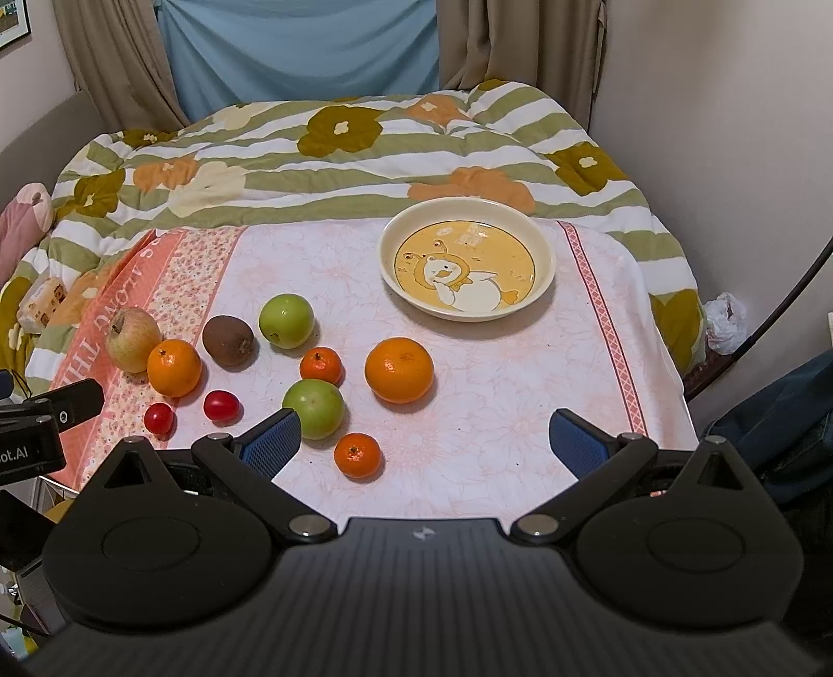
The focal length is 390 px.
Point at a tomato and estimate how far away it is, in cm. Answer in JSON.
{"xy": [221, 405], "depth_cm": 31.8}
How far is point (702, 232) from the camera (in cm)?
85.1
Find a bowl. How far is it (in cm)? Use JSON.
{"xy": [464, 259], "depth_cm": 45.2}
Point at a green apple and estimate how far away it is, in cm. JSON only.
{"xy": [316, 400], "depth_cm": 29.8}
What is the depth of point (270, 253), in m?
0.475
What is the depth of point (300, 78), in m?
1.327
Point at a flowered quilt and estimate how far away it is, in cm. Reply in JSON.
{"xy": [371, 156], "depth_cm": 92.8}
